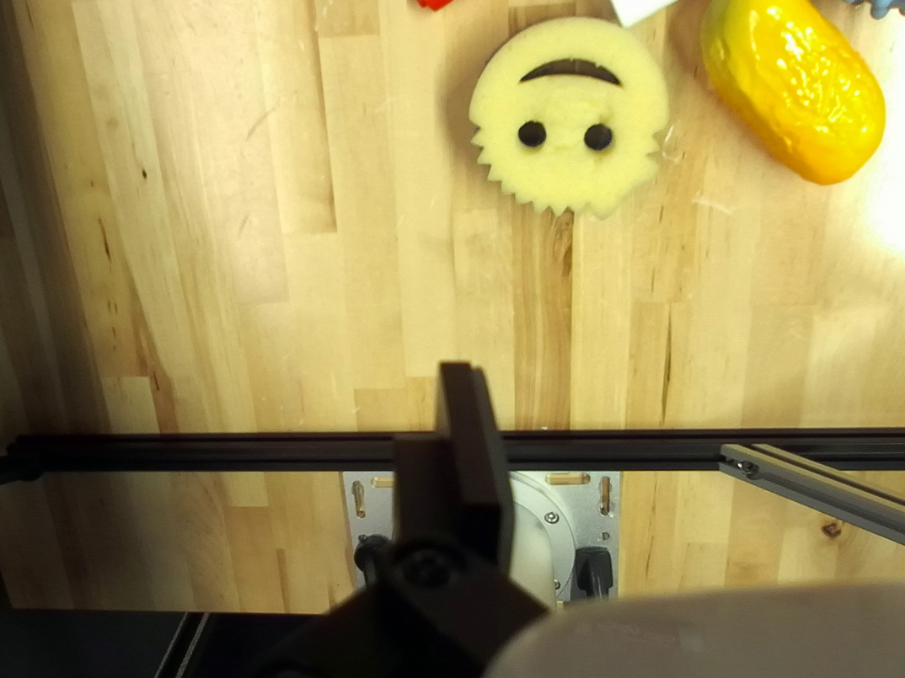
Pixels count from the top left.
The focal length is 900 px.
**Question:** To put the smiley sponge where the shiny yellow mango is, should it go right or left in the photo?
**Answer:** right

**Question:** Does the smiley sponge measure narrower than 20 centimeters?
**Answer:** yes

